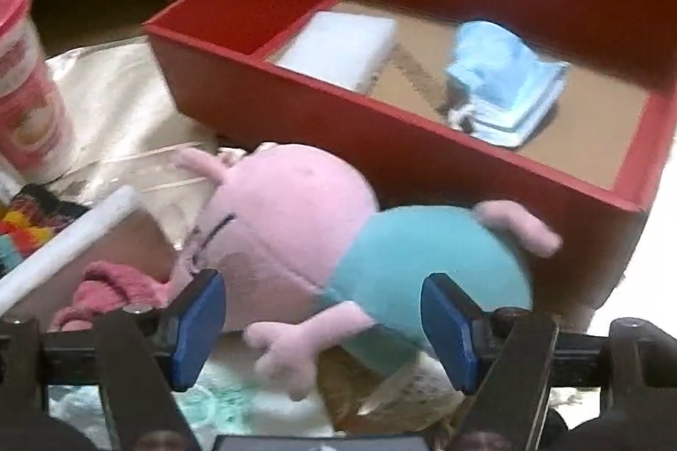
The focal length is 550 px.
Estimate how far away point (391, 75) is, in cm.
34.6
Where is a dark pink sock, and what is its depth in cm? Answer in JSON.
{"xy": [104, 293], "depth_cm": 21.5}
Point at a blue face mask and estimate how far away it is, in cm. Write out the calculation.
Location: (505, 84)
Endpoints: (449, 64), (552, 110)
Size in pixels = √((552 − 449)² + (110 − 64)²) = 113 px
Real size ≈ 6.2 cm
Depth = focal length × real size / size in pixels = 550 × 6.2 / 113 = 30.2 cm
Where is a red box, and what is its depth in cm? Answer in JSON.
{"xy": [369, 117], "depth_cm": 22.5}
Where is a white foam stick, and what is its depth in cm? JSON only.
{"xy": [60, 249], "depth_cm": 23.4}
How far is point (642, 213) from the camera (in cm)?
16.2
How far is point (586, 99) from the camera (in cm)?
30.0
